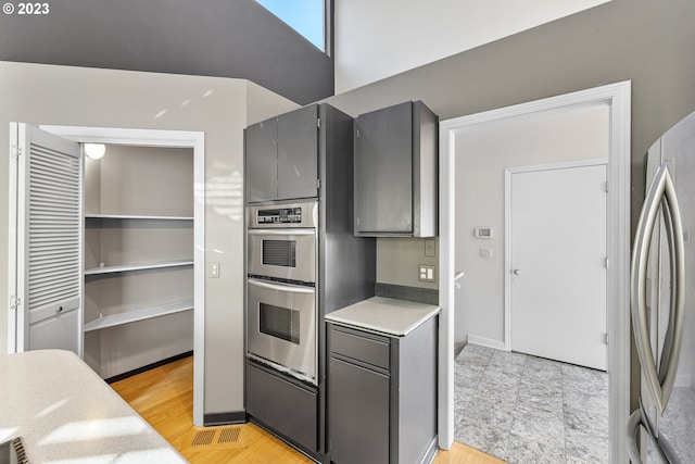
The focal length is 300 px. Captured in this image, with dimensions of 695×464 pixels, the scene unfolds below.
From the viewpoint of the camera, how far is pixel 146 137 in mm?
2188

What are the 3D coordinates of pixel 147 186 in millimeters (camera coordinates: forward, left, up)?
(3121, 2069, 471)

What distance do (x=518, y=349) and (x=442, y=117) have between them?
9.16 ft

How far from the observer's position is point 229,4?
10.3 ft

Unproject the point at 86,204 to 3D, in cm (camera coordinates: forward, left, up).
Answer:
(276, 238, 25)

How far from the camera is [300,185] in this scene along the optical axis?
1933 millimetres

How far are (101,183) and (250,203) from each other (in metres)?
1.74

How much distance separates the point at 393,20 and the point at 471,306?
3559 millimetres

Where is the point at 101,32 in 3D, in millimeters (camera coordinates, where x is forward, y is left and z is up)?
(2500, 2034, 1653)

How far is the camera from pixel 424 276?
2137 millimetres

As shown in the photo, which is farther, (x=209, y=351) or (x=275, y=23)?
(x=275, y=23)

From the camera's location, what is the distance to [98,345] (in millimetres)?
2791

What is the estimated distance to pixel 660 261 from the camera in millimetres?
986

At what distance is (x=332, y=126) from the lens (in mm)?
1887

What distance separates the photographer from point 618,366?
4.93 ft

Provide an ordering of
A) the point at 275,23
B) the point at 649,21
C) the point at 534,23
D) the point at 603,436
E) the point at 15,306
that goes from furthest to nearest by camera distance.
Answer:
1. the point at 275,23
2. the point at 534,23
3. the point at 603,436
4. the point at 15,306
5. the point at 649,21

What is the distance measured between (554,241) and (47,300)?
431cm

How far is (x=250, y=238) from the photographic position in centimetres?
224

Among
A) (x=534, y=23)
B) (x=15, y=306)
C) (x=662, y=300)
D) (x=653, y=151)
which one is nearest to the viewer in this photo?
(x=662, y=300)

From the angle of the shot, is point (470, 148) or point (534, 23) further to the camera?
point (470, 148)

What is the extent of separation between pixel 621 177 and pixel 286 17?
3867 mm

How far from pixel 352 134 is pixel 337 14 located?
10.5ft

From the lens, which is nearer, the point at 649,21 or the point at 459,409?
the point at 649,21
